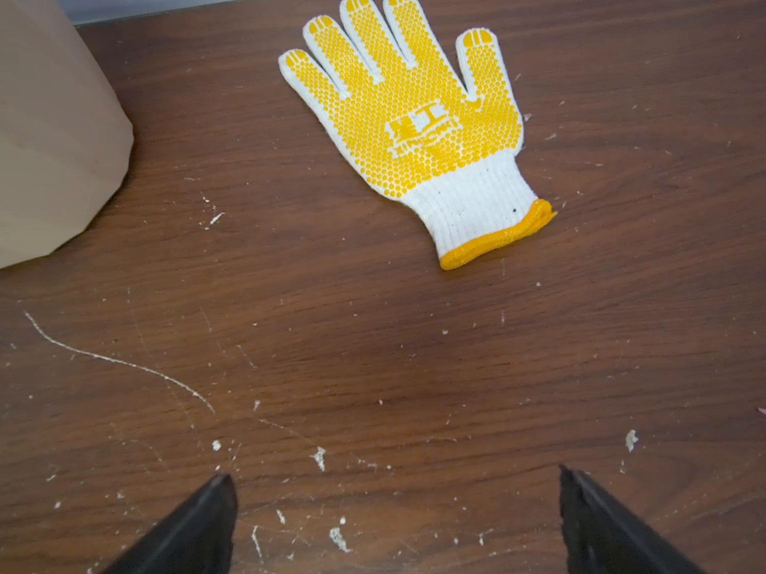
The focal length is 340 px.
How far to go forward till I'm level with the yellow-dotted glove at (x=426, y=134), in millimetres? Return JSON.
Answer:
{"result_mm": 187}
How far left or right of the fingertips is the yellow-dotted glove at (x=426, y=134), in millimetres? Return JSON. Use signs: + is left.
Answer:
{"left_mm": -25}
